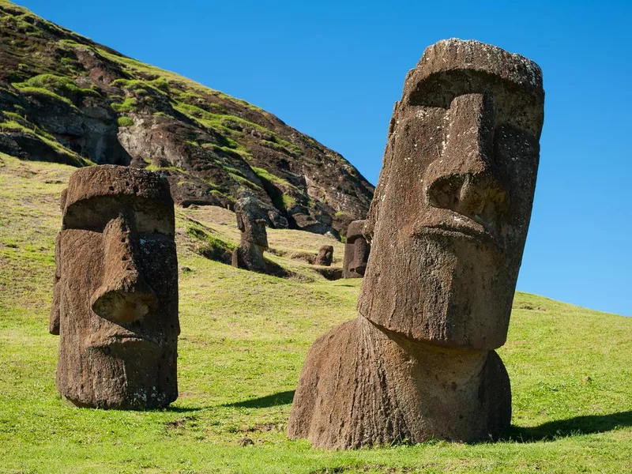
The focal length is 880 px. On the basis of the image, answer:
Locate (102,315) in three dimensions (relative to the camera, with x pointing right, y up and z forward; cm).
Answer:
(-307, -113, 1265)

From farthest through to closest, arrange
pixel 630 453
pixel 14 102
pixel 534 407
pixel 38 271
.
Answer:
pixel 14 102, pixel 38 271, pixel 534 407, pixel 630 453

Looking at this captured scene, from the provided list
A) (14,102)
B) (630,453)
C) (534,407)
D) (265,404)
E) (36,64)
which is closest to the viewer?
(630,453)

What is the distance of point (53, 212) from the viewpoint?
37219mm

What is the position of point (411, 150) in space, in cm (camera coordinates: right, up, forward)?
(97, 87, 889)

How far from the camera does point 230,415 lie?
40.9 ft

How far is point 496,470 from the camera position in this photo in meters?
7.18

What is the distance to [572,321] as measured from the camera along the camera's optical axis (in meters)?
22.7

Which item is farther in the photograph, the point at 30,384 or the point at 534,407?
the point at 30,384

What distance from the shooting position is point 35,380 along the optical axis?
15656 mm

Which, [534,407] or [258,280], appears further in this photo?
[258,280]

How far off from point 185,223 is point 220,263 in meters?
7.22

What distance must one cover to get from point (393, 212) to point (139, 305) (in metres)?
5.21

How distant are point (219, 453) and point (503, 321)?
3.20m

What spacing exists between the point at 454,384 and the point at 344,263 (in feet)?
95.1

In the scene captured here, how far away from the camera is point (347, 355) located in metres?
9.25

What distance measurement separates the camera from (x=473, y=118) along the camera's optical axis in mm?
8703

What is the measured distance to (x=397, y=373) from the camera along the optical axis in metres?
8.83

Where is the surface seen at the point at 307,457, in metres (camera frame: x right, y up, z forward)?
(-0.08, -2.10, 8.38)

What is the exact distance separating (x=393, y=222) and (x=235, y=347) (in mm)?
12321

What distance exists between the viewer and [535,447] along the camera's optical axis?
8.20 metres

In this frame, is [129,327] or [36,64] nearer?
[129,327]

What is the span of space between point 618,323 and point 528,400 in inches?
448
